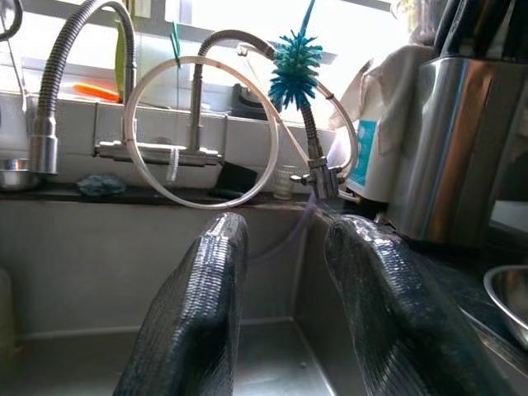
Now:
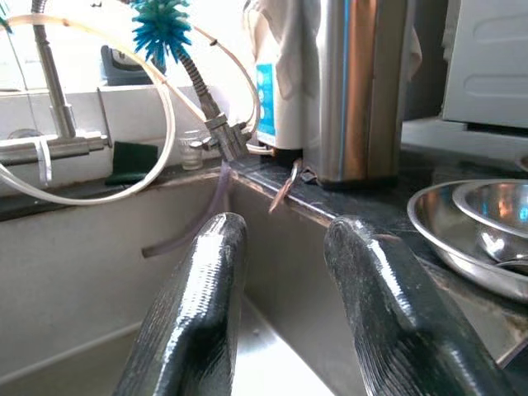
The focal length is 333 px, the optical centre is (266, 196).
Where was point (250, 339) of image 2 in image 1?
[295, 370]
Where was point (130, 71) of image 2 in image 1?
[251, 107]
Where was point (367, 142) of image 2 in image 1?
[455, 210]
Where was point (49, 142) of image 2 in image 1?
[180, 151]
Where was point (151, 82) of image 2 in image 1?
[266, 119]
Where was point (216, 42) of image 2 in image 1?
[332, 97]
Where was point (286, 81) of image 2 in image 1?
[386, 139]
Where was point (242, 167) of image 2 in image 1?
[326, 207]
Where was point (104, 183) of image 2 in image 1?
[207, 193]
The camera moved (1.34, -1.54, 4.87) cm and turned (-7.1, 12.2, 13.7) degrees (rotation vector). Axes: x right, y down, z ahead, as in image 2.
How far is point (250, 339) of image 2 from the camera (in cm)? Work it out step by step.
Match in image 1: (295, 370)
Lens distortion: small
Corrected for the turn = (295, 370) rotated by (7.1, -12.2, -13.7) degrees = (258, 317)
Disparity in y = 317 - 339 = -22 px
Pixels from centre = 317 - 196 = 121 px
Depth = (focal length * move down - pixels from centre * move ahead) / disparity = (333 * (-1.54) - 121 * 4.87) / (-22) = (-512.82 - 589.27) / (-22) = -1102.09 / (-22) = 50.1 cm
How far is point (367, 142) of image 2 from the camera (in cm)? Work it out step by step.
Match in image 1: (455, 210)
Lens distortion: small
Corrected for the turn = (455, 210) rotated by (7.1, -12.2, -13.7) degrees = (366, 136)
Disparity in y = 136 - 142 = -6 px, too small to triangulate
Estimated depth: about 40.5 cm
